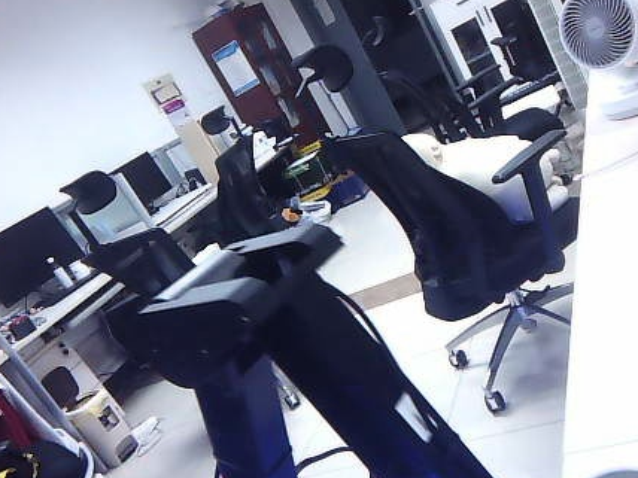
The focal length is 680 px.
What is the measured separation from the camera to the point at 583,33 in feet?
4.82

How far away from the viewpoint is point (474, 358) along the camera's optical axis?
91.13 inches

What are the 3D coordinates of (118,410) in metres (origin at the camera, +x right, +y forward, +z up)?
(-0.940, 3.275, -0.809)

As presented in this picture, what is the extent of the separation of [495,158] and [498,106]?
4.038ft

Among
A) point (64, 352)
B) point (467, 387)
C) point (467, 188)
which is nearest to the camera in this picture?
point (467, 188)

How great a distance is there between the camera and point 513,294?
2079 mm

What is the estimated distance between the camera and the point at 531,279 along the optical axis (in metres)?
1.85

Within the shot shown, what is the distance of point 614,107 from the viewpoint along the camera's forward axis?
1.48 metres

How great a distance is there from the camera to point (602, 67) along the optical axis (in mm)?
1471

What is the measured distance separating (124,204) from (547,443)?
175.1 centimetres

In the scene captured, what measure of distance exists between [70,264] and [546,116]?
241.2 centimetres

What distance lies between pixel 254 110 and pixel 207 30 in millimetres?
665

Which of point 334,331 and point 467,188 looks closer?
point 334,331

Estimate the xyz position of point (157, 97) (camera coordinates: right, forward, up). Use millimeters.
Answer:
(-1051, 4564, 925)

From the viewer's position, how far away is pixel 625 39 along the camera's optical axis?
139.5 centimetres

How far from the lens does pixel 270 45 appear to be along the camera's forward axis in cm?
549.5

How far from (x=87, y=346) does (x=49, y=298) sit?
1.366ft

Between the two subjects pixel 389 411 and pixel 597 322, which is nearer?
pixel 389 411

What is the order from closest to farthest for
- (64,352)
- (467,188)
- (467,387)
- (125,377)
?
(467,188) → (467,387) → (64,352) → (125,377)

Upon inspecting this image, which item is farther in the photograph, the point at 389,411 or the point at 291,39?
the point at 291,39

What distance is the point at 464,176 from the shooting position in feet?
6.11

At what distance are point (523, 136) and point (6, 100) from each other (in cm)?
266.0

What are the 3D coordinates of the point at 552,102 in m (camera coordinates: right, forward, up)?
(1.162, 3.320, 0.685)
